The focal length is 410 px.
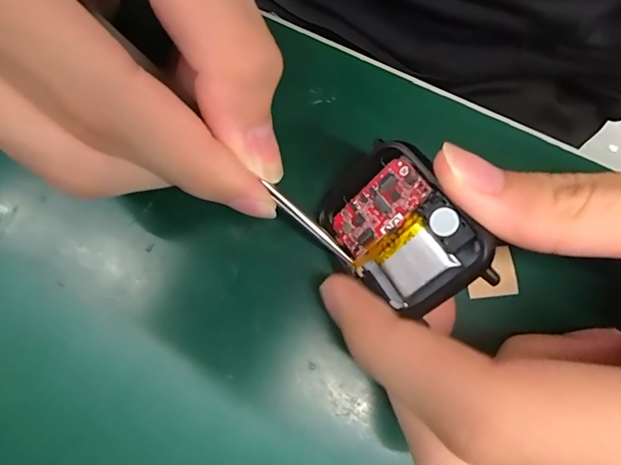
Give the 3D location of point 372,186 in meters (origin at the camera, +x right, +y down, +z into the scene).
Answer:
(0.018, -0.013, 0.119)

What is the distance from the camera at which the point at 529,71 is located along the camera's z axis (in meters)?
0.314

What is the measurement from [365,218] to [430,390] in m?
0.054

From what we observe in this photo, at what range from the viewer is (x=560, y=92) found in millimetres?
323

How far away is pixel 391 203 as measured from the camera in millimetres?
116

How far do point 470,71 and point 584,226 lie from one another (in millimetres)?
266

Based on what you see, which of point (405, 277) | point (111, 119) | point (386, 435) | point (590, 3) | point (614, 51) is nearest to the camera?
point (111, 119)

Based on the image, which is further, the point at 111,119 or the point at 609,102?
the point at 609,102

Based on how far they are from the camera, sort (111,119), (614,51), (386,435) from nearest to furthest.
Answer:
(111,119)
(386,435)
(614,51)

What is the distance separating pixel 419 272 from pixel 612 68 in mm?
304

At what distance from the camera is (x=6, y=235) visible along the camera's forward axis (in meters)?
0.235

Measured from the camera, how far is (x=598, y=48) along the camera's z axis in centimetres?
29.6

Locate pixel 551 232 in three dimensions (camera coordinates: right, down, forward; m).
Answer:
(0.053, 0.000, 0.095)

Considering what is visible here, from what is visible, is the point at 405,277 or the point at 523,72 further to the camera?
the point at 523,72

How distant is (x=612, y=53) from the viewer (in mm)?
302

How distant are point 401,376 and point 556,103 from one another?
0.320m

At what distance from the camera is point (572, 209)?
0.094 m

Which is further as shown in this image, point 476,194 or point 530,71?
point 530,71

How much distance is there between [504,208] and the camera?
0.317 ft

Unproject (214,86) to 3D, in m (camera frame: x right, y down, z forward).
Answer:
(-0.022, -0.034, 0.094)

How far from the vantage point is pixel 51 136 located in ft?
0.282

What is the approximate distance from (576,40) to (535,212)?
0.255 m
